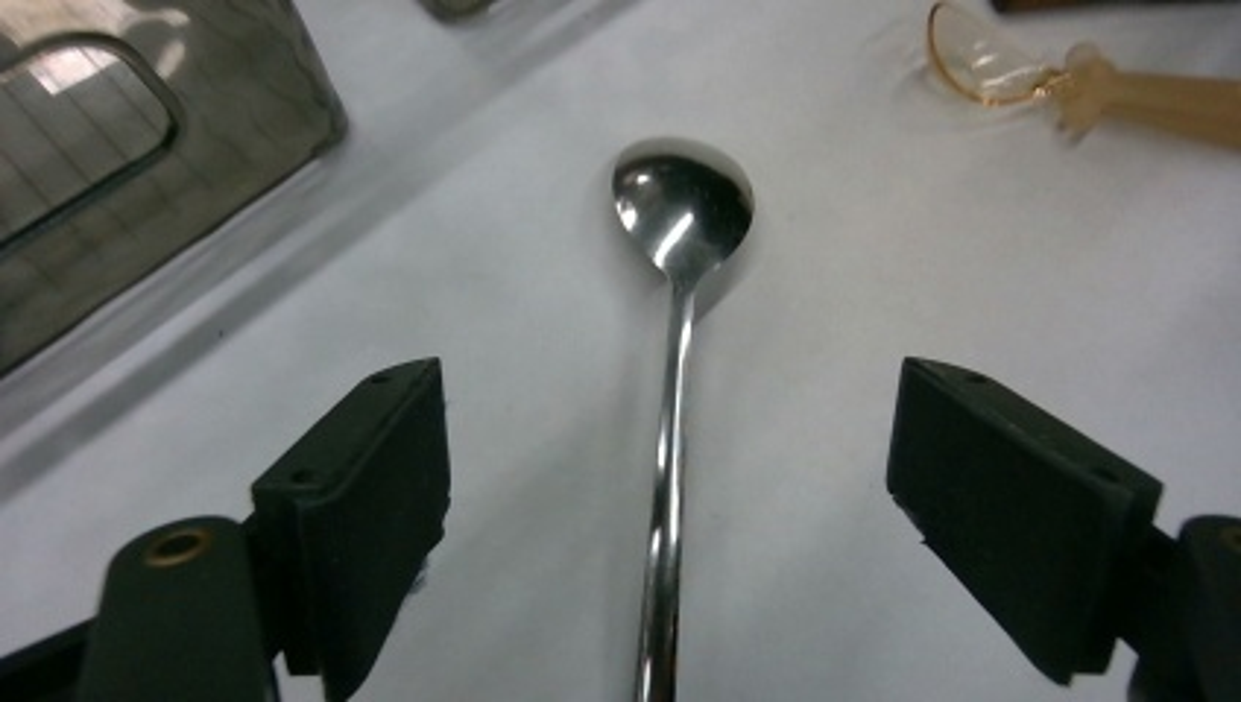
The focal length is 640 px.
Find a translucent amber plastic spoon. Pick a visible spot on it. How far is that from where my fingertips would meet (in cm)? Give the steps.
Where the fingertips would meet: at (678, 387), depth ≈ 11.2 cm
Translucent amber plastic spoon: at (1186, 106), depth ≈ 18.0 cm
Ahead = object depth - fingertip depth = 18.0 - 11.2 = 6.8 cm
Right of the fingertips ≈ 15.2 cm
Down from the fingertips ≈ -7.6 cm
Distance = √(ahead² + right² + down²) = √(6.8² + 15.2² + (-7.6)²) = 18.3 cm
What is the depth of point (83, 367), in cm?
14.5
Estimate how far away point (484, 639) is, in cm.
13.5
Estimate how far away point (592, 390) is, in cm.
15.4
